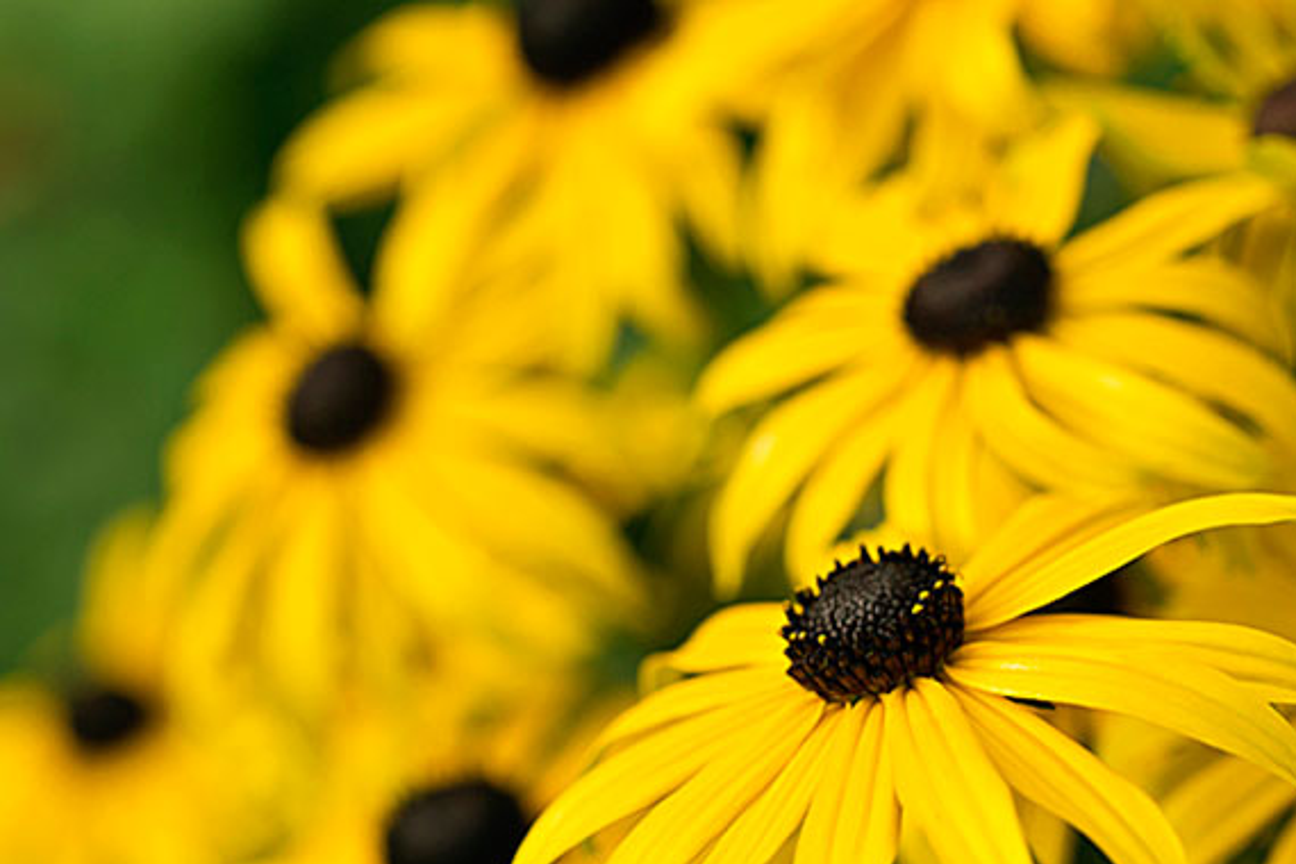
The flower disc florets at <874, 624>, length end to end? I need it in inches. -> 0.6 in.
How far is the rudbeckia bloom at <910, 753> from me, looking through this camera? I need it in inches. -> 9.3 in.
